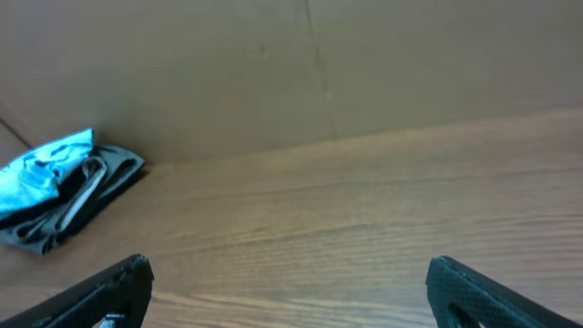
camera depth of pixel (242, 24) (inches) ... 21.3
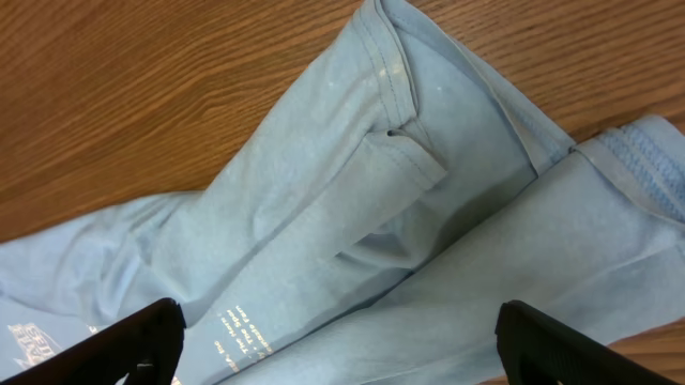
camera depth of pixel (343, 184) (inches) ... 7.6
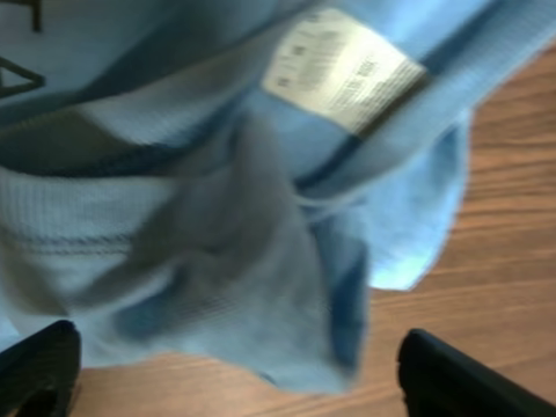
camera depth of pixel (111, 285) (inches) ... 5.0
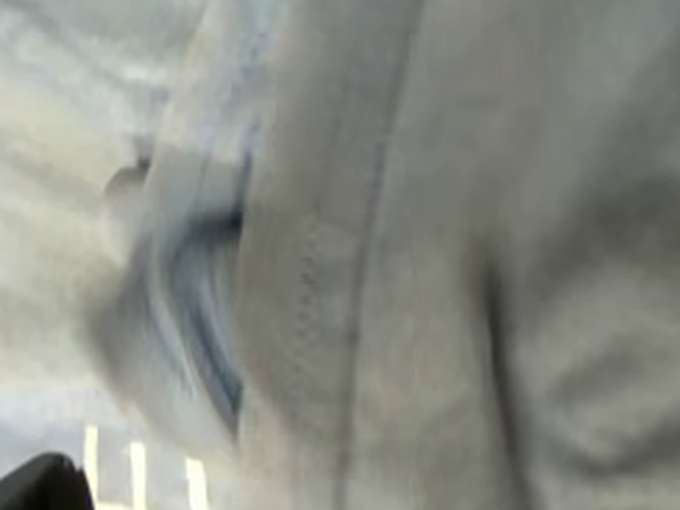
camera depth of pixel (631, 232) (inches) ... 4.9
